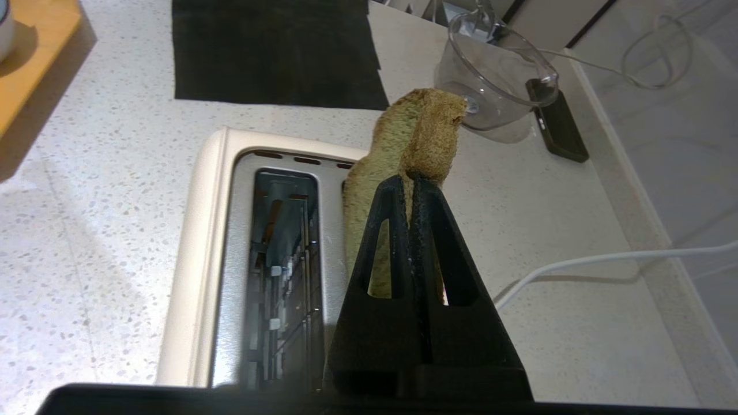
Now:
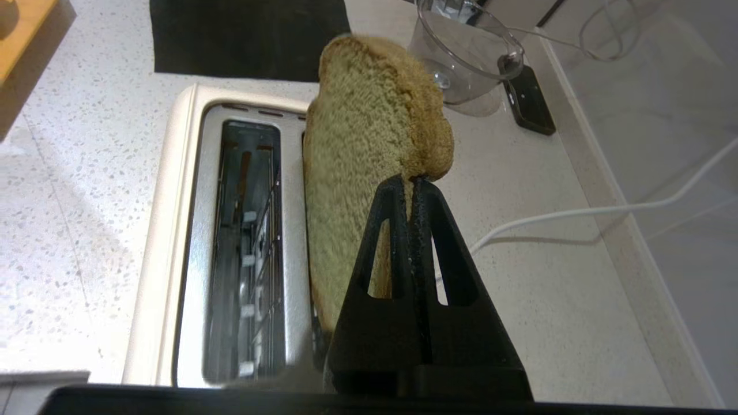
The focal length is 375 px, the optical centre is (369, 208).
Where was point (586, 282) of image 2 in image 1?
[627, 325]
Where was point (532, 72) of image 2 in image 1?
[563, 97]
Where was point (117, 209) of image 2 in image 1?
[131, 249]
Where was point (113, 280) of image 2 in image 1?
[122, 331]
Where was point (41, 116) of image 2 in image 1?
[56, 147]
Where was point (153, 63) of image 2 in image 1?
[173, 89]
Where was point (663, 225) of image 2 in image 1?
[713, 265]
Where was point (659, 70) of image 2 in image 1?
[707, 97]
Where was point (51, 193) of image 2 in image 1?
[61, 232]
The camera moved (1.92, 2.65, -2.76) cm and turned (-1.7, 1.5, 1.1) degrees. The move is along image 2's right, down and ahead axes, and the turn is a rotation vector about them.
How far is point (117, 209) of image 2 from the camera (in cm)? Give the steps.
In image 1: (131, 249)
Lens distortion: small
Corrected for the turn = (131, 249) rotated by (1.7, -1.5, -1.1) degrees = (118, 243)
Disparity in y = 243 - 209 = 34 px
Pixels from centre = 243 - 208 = 35 px
Depth = (focal length * move down - pixels from centre * move ahead) / disparity = (375 * 2.65 - 35 * (-2.76)) / 34 = (993.75 - (-96.6)) / 34 = 1090.35 / 34 = 32.1 cm
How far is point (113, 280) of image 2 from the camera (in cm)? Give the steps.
In image 1: (122, 331)
Lens distortion: small
Corrected for the turn = (122, 331) rotated by (1.7, -1.5, -1.1) degrees = (112, 326)
Disparity in y = 326 - 280 = 46 px
Pixels from centre = 326 - 208 = 118 px
Depth = (focal length * move down - pixels from centre * move ahead) / disparity = (375 * 2.65 - 118 * (-2.76)) / 46 = (993.75 - (-325.68)) / 46 = 1319.43 / 46 = 28.7 cm
